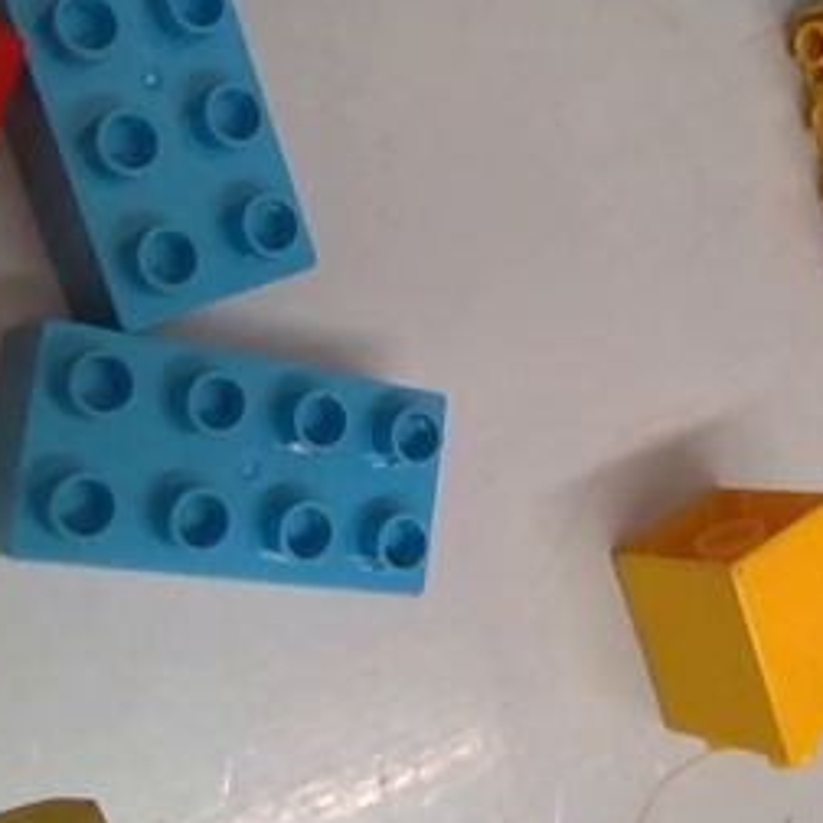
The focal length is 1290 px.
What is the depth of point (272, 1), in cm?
20.7
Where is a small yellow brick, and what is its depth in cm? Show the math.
Location: (759, 625)
Edges: (717, 492), (804, 762)
Span in the image = √((804 − 717)² + (762 − 492)²) = 284 px
Actual span ≈ 5.2 cm
Distance from the camera = focal length × actual span / span in the image = 1290 × 5.2 / 284 = 23.6 cm
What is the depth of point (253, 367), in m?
0.181
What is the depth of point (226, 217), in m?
0.179
